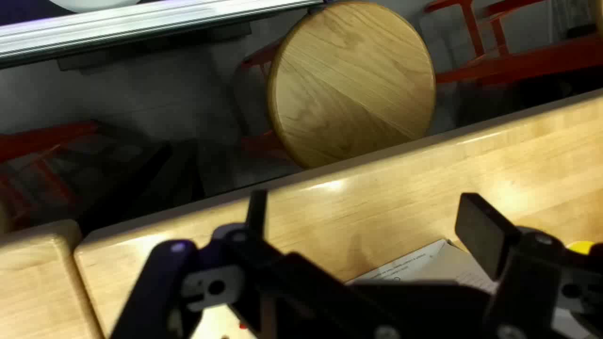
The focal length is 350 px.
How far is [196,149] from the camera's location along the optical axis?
3.788 feet

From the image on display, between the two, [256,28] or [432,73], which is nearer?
[432,73]

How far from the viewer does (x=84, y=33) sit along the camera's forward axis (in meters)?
0.364

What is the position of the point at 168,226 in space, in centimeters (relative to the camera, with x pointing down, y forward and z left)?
(4.5, 27.4, 10.6)

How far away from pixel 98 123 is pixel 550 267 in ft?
3.978

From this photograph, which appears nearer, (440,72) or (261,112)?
(261,112)

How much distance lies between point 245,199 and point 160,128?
94.4cm

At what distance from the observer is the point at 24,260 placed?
0.250 meters

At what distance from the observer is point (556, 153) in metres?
0.363

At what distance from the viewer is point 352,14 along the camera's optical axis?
595 millimetres

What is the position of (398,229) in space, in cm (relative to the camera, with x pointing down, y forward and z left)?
(5.6, 32.6, -9.1)

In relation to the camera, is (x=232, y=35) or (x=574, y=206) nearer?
(x=574, y=206)

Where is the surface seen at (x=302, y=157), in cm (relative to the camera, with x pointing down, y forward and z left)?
(-2.1, 61.4, -0.1)

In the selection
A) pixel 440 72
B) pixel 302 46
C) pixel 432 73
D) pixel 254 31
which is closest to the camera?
pixel 302 46

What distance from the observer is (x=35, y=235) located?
0.258 m

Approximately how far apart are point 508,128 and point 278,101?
0.354 metres

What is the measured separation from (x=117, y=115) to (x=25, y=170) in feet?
0.940

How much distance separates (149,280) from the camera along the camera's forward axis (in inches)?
3.63

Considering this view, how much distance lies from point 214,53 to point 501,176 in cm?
100.0

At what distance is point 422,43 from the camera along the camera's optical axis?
2.098ft

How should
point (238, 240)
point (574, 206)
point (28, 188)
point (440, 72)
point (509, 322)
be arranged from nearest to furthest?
point (509, 322), point (238, 240), point (574, 206), point (28, 188), point (440, 72)

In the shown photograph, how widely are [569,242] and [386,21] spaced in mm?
438

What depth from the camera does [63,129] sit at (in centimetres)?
101.0
